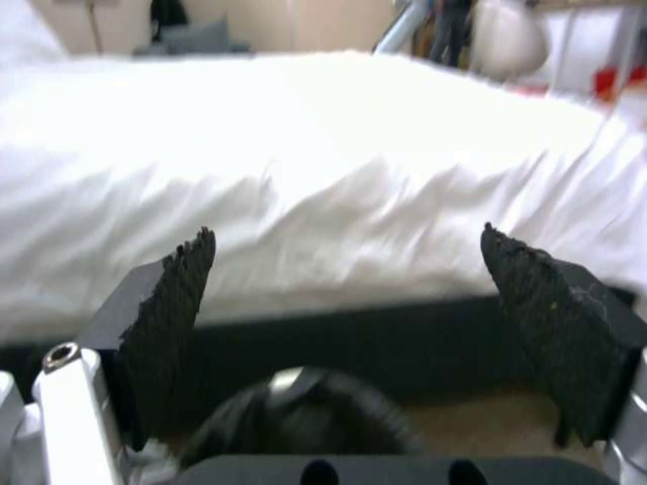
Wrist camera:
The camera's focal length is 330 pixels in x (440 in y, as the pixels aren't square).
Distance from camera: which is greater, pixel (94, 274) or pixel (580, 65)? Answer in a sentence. From the camera's viewpoint, the farther of pixel (94, 274) and pixel (580, 65) is pixel (580, 65).
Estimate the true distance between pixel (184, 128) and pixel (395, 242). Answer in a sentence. Going straight from pixel (184, 128) to pixel (395, 242) covers 347 millimeters.
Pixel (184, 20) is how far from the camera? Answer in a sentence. The camera depth at pixel (184, 20) is 3346 millimeters.
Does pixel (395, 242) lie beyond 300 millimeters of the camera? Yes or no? yes
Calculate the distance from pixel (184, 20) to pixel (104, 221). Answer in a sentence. distance from pixel (184, 20) to pixel (104, 221) is roughly 3541 millimeters
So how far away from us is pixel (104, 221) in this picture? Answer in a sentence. The camera depth at pixel (104, 221) is 449 millimeters.
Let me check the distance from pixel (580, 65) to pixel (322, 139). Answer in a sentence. Going straight from pixel (580, 65) to pixel (322, 139) covers 4000 millimeters.
